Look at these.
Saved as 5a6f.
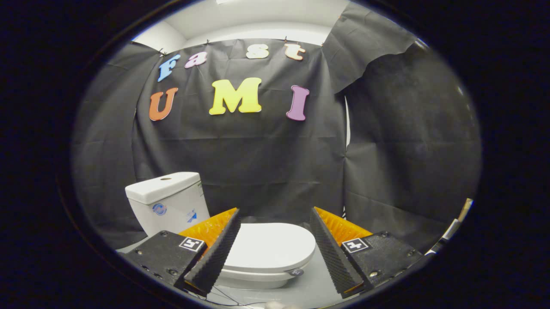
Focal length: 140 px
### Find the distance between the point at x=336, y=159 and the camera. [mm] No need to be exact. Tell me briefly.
993 millimetres from the camera.

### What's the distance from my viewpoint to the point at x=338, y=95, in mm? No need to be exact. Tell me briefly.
Somewhere near 916 millimetres.

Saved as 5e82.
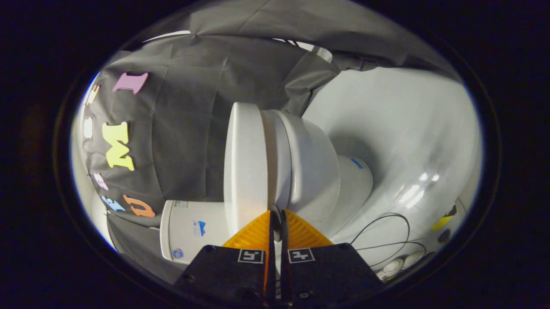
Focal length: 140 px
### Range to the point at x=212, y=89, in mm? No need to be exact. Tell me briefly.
Depth: 692 millimetres.

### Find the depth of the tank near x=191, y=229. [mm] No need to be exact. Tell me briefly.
It's roughly 363 millimetres from the lens.

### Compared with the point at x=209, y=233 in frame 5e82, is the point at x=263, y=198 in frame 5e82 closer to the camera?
Yes.

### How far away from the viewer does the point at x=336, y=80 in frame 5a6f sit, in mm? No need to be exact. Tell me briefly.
857 millimetres, roughly.

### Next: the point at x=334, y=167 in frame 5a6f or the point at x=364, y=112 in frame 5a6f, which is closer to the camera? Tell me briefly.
The point at x=364, y=112 in frame 5a6f is nearer.

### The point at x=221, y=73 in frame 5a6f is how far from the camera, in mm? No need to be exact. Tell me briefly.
That's 885 millimetres.

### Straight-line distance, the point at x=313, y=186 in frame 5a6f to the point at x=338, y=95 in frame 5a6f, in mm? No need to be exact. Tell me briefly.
My estimate is 871 millimetres.

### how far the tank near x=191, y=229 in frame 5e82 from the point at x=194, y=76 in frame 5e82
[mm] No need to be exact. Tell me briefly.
It's about 924 millimetres.

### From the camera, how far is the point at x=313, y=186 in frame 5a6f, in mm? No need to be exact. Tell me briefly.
I'd say 1097 millimetres.

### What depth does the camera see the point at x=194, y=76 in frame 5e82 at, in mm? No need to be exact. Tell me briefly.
Approximately 580 millimetres.

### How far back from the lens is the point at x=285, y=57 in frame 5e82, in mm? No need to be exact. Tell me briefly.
597 millimetres.

